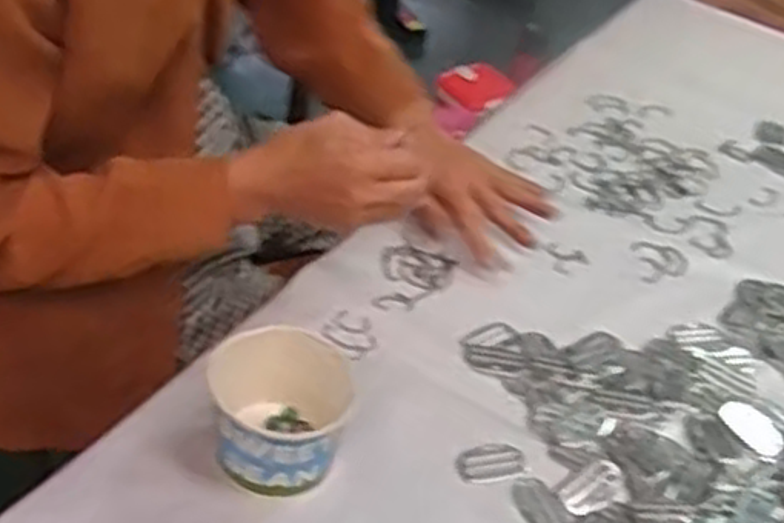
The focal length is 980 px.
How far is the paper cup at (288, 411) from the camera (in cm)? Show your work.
Edge pixels: (279, 325), (279, 497)
Actual size ~ 11.1 cm
Size in the image = 497 - 325 = 172 px
Distance from the camera = focal length * actual size / size in the image = 980 * 11.1 / 172 = 63.2 cm
